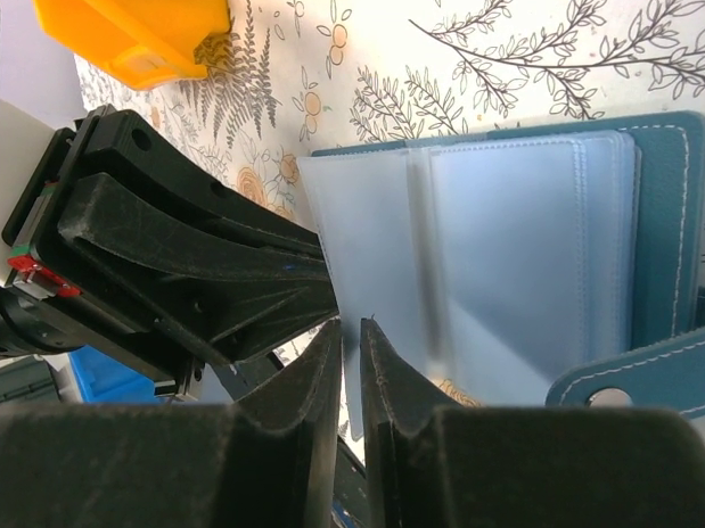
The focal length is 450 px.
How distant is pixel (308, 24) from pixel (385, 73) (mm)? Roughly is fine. ~55 mm
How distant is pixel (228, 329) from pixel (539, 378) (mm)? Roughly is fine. ~117 mm
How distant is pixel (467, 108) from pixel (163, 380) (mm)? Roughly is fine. ~157 mm
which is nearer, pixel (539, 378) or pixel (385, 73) pixel (539, 378)
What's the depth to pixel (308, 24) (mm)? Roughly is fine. ~205 mm
